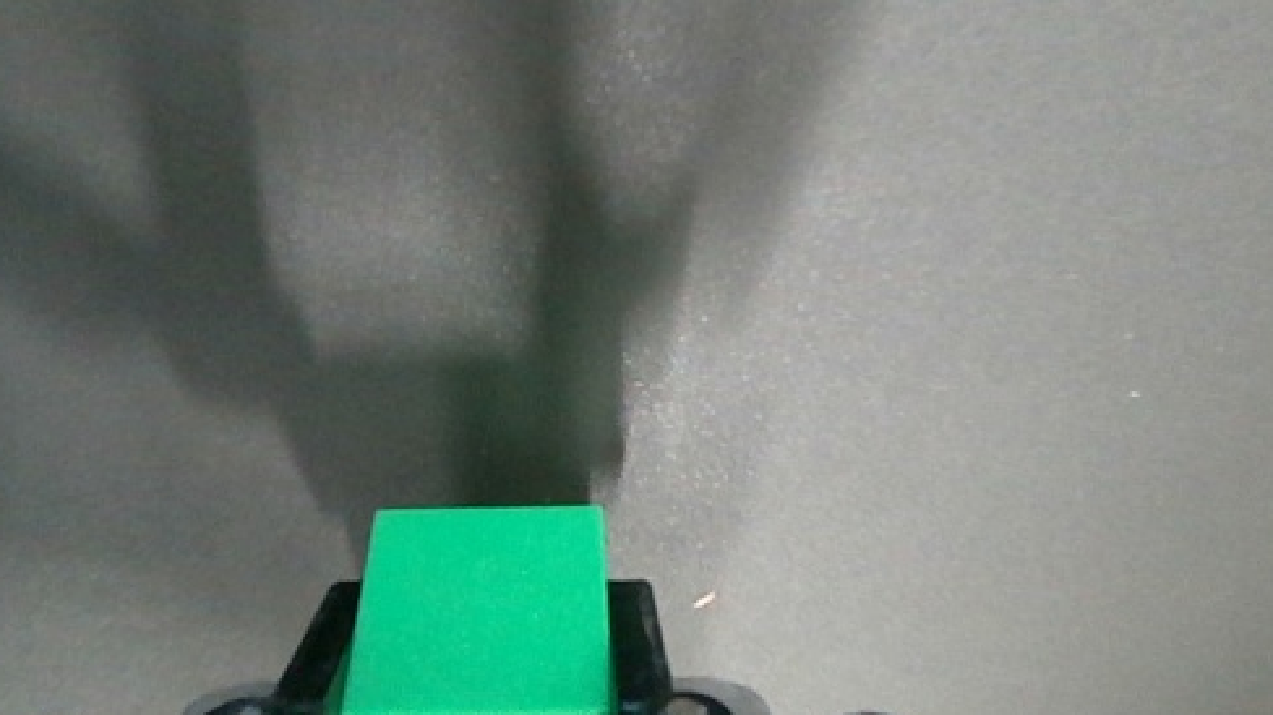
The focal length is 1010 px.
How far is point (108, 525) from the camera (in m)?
0.17
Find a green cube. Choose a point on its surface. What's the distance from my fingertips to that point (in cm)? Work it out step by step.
Where the fingertips would meet: pixel (492, 683), depth: about 16.4 cm
Green cube: pixel (481, 648), depth: about 12.5 cm
Forward = object depth - fingertip depth = 12.5 - 16.4 = -3.9 cm
Right of the fingertips: about 0.1 cm
Down from the fingertips: about -1.9 cm
Distance = sqrt(forward^2 + right^2 + down^2) = sqrt((-3.9)^2 + 0.1^2 + (-1.9)^2) = 4.3 cm
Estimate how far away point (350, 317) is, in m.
0.15
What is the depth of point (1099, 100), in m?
0.13
